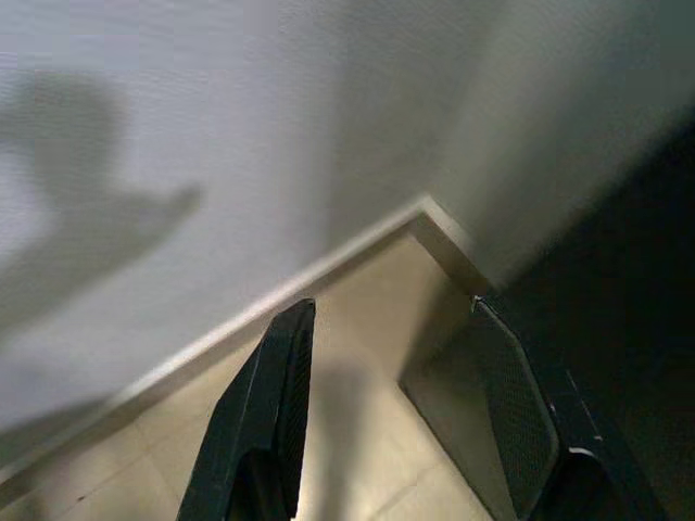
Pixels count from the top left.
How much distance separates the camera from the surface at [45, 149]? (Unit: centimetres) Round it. Roughly 28 cm.
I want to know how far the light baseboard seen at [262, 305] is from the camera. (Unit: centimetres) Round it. Roughly 75 cm.
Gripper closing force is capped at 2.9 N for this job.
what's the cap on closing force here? The closing force is capped at 2.9 N.
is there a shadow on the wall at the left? Yes, there is.
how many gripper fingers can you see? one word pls Two
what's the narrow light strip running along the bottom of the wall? That's a baseboard.
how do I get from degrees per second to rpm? Divide the degrees per second by 6 to get rpm.
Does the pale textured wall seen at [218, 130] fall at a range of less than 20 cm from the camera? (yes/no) No.
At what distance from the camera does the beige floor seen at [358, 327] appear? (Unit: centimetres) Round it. Roughly 82 cm.
